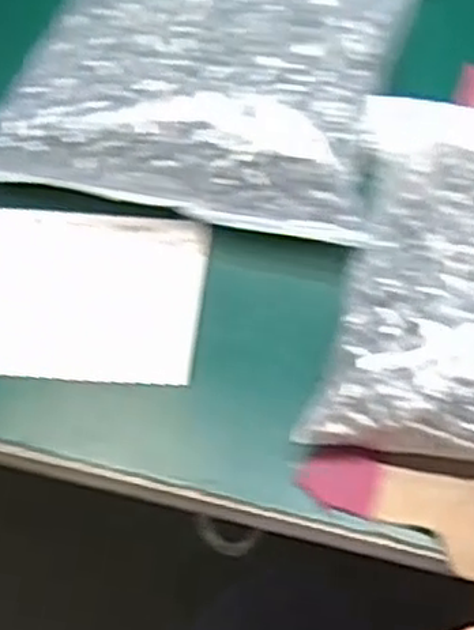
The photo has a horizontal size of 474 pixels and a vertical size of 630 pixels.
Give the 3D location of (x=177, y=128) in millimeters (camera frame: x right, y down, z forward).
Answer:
(-26, -81, 417)

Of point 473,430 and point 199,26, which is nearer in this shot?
point 473,430

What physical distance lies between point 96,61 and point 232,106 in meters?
0.07

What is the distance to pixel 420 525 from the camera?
353 millimetres

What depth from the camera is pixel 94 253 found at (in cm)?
43.3

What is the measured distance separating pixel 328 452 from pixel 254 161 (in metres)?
0.13

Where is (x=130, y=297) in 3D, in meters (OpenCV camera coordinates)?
(-0.048, -0.008, 0.422)

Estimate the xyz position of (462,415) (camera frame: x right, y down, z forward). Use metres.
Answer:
(0.086, 0.038, 0.348)

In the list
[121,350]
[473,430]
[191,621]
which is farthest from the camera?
[191,621]

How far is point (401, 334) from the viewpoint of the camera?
365 millimetres

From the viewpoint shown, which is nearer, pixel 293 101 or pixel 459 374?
pixel 459 374

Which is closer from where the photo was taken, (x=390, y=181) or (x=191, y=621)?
(x=390, y=181)

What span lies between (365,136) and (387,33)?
0.06m

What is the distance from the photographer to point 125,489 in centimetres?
38.3

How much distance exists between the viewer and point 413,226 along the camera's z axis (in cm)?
39.8

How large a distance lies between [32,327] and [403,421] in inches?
6.64

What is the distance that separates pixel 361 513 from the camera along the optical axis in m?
0.36

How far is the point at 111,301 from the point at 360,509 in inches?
5.79

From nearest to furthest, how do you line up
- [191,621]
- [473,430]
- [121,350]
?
1. [473,430]
2. [121,350]
3. [191,621]

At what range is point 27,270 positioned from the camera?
0.43m

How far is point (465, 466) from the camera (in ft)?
1.18

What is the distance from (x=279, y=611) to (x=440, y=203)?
0.48 m

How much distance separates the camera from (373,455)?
0.37m
